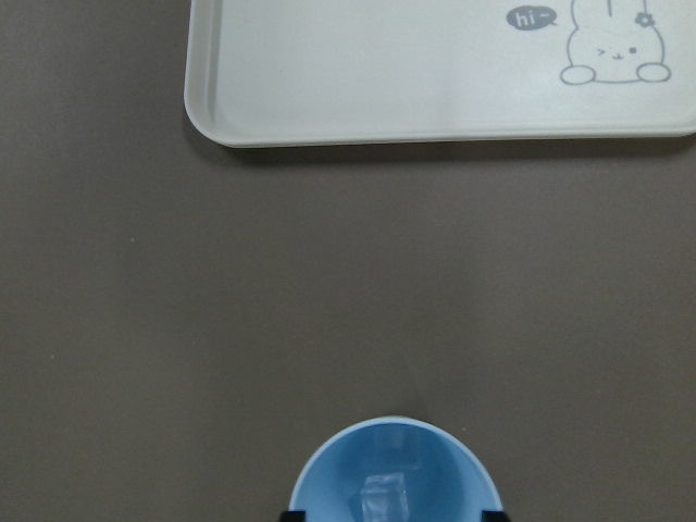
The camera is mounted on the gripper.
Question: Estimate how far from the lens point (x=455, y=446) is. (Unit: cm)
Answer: about 18.3 centimeters

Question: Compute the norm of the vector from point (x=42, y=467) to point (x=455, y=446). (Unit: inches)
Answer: about 9.1 inches

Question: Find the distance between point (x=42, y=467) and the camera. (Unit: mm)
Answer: about 276 millimeters

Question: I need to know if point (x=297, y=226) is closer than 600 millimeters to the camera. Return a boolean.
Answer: true

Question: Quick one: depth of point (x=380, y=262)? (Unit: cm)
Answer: about 27.9 centimeters

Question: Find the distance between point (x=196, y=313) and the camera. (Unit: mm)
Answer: about 284 millimeters

